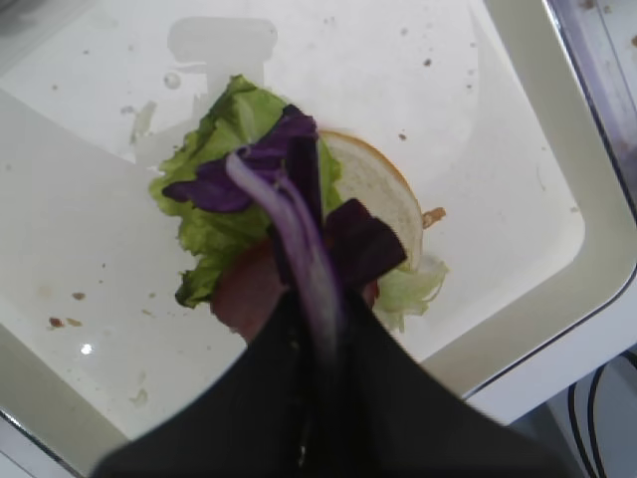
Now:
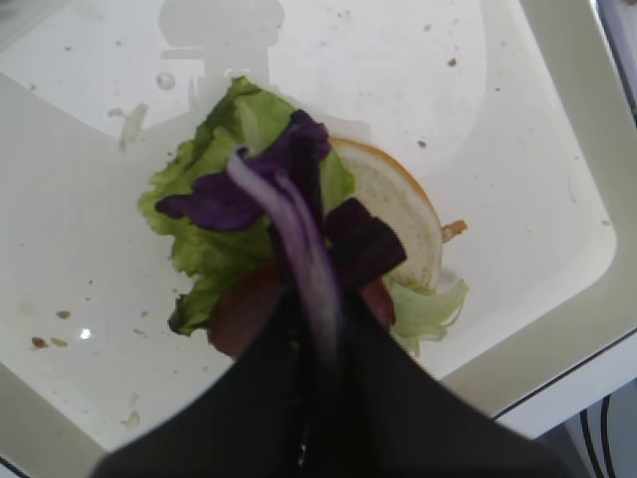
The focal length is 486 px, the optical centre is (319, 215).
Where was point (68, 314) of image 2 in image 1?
[82, 295]
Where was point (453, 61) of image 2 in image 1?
[428, 61]
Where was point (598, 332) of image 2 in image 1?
[570, 309]
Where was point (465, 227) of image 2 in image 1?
[444, 214]
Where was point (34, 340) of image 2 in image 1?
[51, 320]
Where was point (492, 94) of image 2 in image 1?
[464, 91]
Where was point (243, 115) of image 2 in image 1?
[241, 108]
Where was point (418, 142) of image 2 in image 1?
[399, 135]
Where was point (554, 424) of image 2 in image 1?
[538, 403]
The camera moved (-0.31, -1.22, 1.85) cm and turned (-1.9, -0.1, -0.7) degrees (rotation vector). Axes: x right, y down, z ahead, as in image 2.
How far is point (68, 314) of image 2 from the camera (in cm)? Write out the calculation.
Match in image 1: (82, 295)
Lens distortion: small
Without the rotation = (82, 295) rotated by (1.9, 0.1, 0.7) degrees = (83, 276)
Shift in y = 276 − 314 = -38 px
Pixels from centre = 276 − 215 = 61 px
Depth = (focal length × move down − pixels from centre × move ahead) / shift = (486 × (-1.22) − 61 × 1.85) / (-38) = (-592.92 − 112.85) / (-38) = -705.77 / (-38) = 18.6 cm
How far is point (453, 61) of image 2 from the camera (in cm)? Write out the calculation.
Match in image 1: (428, 61)
Lens distortion: small
Without the rotation = (428, 61) rotated by (1.9, 0.1, 0.7) degrees = (432, 44)
Shift in x = 432 − 453 = -21 px
Pixels from centre = 432 − 319 = 113 px
Depth = (focal length × move right − pixels from centre × move ahead) / shift = (486 × (-0.31) − 113 × 1.85) / (-21) = (-150.66 − 209.05) / (-21) = -359.71 / (-21) = 17.1 cm
